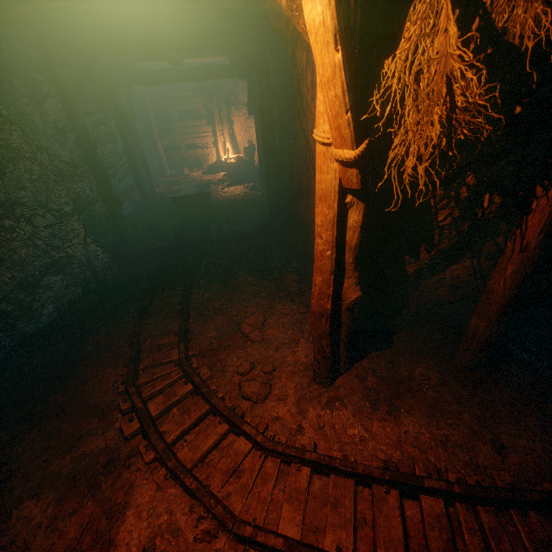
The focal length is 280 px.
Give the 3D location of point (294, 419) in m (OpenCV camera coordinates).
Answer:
(0.22, 1.74, 3.34)

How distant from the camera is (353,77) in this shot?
1.59 m

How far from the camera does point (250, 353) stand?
4180 millimetres

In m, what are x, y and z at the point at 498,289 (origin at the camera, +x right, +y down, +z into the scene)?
(2.38, 0.14, 2.95)

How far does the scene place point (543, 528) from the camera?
2311mm

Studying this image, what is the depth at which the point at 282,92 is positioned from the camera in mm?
6336

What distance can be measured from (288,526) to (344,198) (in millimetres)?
2893

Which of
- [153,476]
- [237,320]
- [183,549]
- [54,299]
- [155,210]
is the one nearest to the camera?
[183,549]

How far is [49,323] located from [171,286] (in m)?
2.24

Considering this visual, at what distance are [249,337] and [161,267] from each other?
307 centimetres

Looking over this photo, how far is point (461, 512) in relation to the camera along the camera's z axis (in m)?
2.43

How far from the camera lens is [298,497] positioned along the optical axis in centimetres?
261

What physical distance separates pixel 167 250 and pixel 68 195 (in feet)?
7.50

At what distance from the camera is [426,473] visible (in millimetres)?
2684

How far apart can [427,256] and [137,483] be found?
13.5 feet

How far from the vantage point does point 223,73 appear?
8164 millimetres

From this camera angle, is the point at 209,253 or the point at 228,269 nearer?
the point at 228,269

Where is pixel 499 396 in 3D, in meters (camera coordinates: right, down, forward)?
(2.62, 1.41, 3.23)

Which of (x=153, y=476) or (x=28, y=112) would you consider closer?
(x=153, y=476)

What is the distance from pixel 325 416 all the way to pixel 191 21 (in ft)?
24.3

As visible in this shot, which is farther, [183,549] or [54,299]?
[54,299]

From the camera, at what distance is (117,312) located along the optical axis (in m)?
5.20

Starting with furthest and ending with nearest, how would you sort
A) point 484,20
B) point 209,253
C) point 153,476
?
point 209,253 → point 153,476 → point 484,20
